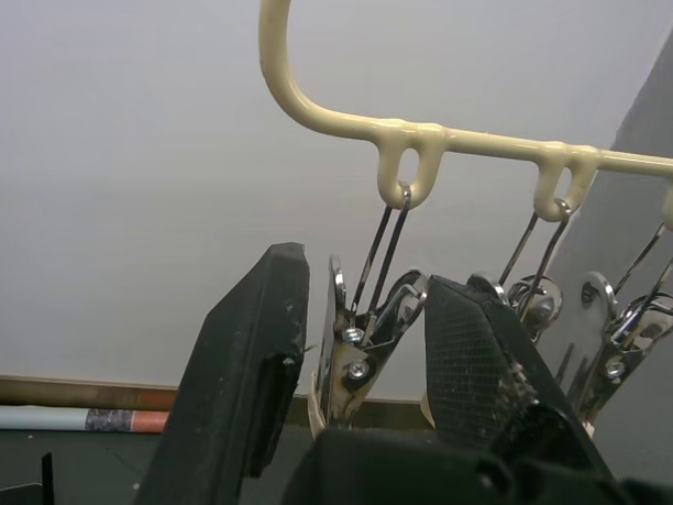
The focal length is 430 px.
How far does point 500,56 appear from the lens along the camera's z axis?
0.57m

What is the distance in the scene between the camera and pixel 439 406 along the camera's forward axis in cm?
8.4

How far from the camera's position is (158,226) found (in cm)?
62.0

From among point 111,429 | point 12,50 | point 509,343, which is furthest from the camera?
point 111,429

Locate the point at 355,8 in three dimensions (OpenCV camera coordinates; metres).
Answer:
(0.022, -0.292, 0.516)

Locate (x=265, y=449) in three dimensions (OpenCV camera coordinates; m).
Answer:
(-0.011, 0.030, 0.066)

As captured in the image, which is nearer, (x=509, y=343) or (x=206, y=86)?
(x=509, y=343)

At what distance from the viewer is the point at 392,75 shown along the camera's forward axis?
1.841 feet

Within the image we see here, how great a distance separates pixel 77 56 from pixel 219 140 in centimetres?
18.4

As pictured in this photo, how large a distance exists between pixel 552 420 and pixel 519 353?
0.036 feet

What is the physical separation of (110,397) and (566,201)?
0.79 metres

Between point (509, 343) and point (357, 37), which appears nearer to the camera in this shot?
point (509, 343)

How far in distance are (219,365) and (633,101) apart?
0.77m

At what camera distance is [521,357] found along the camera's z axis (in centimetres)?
6.8

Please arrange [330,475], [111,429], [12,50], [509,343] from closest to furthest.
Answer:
[330,475] < [509,343] < [12,50] < [111,429]

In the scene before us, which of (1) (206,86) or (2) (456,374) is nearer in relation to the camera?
(2) (456,374)

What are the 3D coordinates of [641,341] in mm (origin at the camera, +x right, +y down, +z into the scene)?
(150, 44, 212)

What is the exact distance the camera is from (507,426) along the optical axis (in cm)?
6.4

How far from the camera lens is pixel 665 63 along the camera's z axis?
0.60 metres

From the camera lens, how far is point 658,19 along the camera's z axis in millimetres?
570

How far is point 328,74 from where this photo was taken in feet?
1.80

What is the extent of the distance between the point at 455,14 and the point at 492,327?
567mm

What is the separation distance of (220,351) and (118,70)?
0.57m
